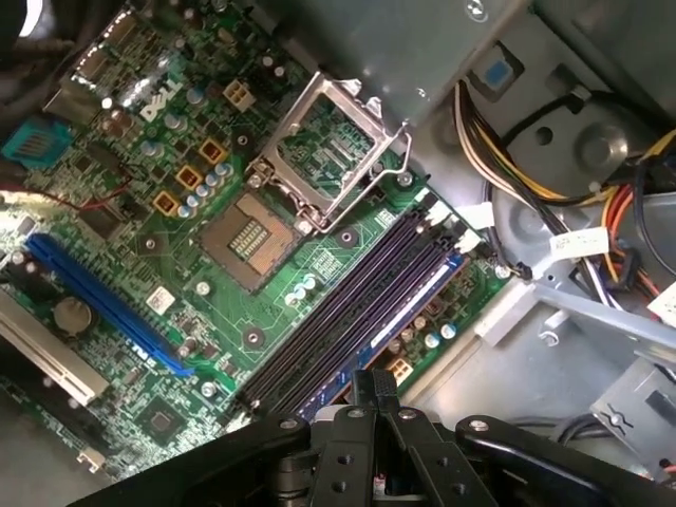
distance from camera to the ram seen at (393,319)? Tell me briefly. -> The range from the camera to the ram seen at (393,319) is 8.3 in.
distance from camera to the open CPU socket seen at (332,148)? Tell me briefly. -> The range from the camera to the open CPU socket seen at (332,148) is 8.7 in.
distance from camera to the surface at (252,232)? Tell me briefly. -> The range from the camera to the surface at (252,232) is 8.8 in.
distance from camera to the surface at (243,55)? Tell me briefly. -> The range from the camera to the surface at (243,55) is 8.5 in.
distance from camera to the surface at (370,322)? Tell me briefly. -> The range from the camera to the surface at (370,322) is 8.7 in.
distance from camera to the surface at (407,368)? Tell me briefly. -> The range from the camera to the surface at (407,368) is 8.7 in.
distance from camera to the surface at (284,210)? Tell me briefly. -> Along the camera's viewing axis, the surface at (284,210) is 8.7 in out.
